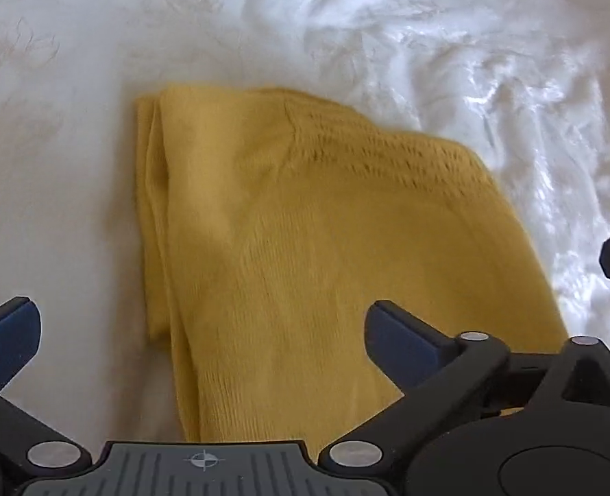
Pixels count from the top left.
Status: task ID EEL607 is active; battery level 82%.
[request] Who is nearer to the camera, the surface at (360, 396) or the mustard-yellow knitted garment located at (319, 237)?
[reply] the surface at (360, 396)
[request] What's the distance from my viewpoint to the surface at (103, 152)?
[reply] 0.239 m
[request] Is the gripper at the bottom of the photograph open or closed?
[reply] It is open.
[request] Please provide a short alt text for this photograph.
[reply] Folded yellow knitwear on white plush fabric
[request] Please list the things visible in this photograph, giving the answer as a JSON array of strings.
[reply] ["folded mustard-yellow knitted garment", "white plush fabric surface", "black and grey gripper with dark blue finger pads"]
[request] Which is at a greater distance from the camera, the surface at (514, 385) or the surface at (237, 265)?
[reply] the surface at (237, 265)
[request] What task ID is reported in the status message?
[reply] EEL607
